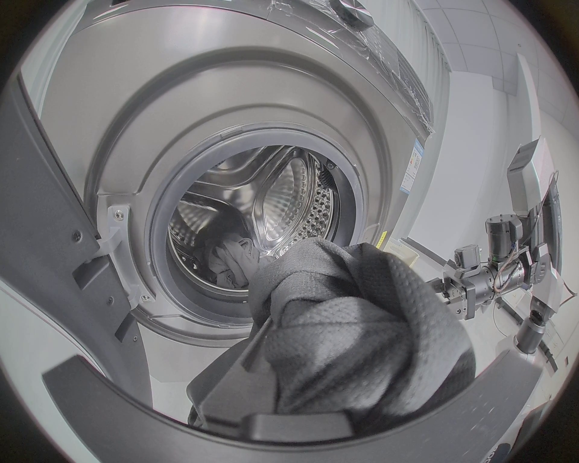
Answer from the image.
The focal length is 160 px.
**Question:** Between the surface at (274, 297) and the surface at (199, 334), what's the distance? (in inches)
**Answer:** That's roughly 9.6 inches.

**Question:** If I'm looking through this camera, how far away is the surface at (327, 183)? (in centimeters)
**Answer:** 25.8 centimeters from the camera.

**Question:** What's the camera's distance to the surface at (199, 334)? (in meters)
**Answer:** Around 0.221 meters.

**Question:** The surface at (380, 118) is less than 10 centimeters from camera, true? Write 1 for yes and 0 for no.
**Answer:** 0

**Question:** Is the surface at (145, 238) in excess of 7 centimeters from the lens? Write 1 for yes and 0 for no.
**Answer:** 1

